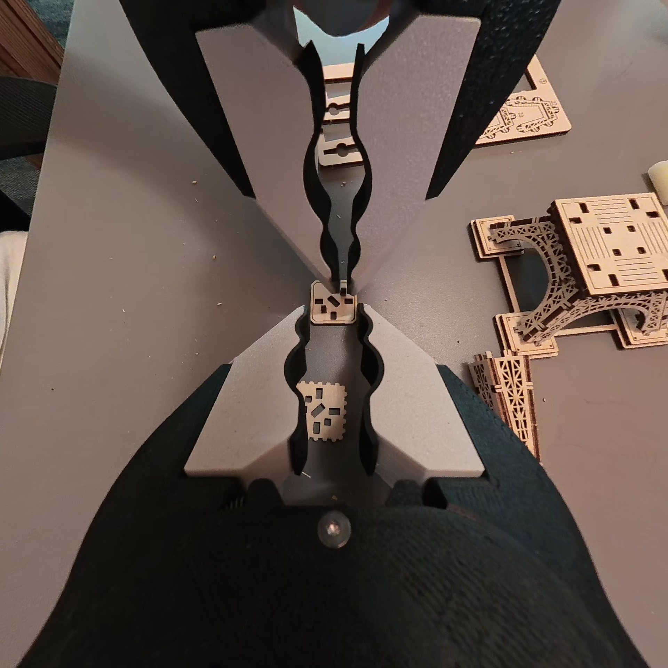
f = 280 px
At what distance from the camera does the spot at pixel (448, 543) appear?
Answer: 4.8 cm
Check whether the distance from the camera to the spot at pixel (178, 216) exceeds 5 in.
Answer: Yes
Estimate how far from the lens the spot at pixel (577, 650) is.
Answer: 3.8 cm
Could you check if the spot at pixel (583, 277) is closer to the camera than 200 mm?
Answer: Yes
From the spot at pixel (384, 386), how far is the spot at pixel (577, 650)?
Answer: 5.7 cm
